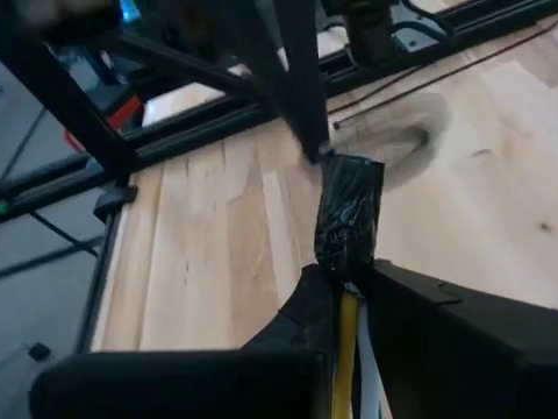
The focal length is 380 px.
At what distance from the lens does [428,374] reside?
65 mm

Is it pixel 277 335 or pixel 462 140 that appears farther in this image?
pixel 462 140

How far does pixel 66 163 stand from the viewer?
566 millimetres

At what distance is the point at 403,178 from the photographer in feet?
1.15

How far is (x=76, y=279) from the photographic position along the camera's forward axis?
172.7 centimetres

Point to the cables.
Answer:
(343, 348)

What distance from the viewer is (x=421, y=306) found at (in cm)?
6.7

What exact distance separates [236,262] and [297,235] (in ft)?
0.21

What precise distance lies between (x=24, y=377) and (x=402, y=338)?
1.79 meters

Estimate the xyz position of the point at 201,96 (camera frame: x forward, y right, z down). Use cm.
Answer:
(58.9, -11.7, -17.4)

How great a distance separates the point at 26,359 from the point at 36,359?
2.18 inches

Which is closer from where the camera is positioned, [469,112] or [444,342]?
[444,342]

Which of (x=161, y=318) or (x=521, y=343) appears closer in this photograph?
(x=521, y=343)

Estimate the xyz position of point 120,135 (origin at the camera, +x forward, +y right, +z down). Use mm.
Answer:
(506, -204, -96)

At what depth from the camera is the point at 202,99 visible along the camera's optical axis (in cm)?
58.0

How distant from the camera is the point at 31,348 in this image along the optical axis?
1.49 metres

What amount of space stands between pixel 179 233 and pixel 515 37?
1.476 feet

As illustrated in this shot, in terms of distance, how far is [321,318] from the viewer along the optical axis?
0.07 metres
